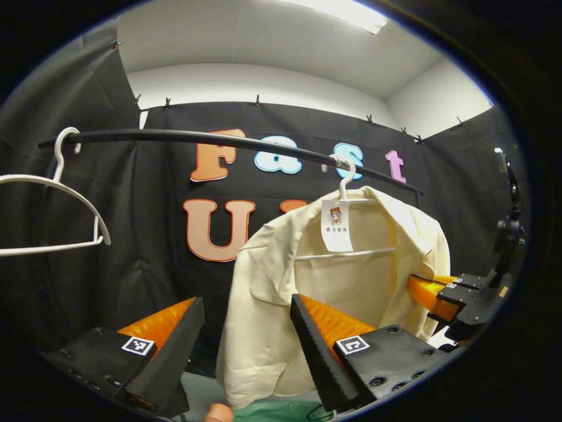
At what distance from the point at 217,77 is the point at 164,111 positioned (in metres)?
0.756

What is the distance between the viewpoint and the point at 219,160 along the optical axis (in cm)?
82.4

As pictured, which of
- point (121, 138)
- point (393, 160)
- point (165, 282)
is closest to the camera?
point (121, 138)

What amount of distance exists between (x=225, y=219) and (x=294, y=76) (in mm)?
1761

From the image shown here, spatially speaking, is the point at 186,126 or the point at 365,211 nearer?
the point at 365,211

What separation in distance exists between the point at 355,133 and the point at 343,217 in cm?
96.2

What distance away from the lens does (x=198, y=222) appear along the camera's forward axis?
2.461ft

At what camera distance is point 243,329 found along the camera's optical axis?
26.6 cm

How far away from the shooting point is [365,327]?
82mm

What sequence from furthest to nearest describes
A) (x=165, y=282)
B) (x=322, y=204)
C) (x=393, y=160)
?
(x=393, y=160)
(x=165, y=282)
(x=322, y=204)

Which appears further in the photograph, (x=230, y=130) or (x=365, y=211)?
(x=230, y=130)

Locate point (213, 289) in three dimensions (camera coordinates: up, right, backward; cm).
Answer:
(-42.8, -30.4, -77.4)

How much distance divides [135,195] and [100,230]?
0.301 metres

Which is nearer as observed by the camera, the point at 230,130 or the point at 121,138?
the point at 121,138

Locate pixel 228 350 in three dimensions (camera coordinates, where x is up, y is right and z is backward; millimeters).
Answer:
(-288, -79, -241)

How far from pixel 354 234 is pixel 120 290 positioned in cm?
88.7

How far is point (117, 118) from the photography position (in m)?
0.511

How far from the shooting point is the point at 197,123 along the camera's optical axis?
847 mm

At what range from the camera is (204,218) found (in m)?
0.757

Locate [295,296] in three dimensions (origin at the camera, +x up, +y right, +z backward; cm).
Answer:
(-7.8, 1.4, -13.9)

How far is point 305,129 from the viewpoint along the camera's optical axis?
3.062 ft

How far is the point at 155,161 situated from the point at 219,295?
0.826m

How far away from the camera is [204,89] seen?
114.0 cm
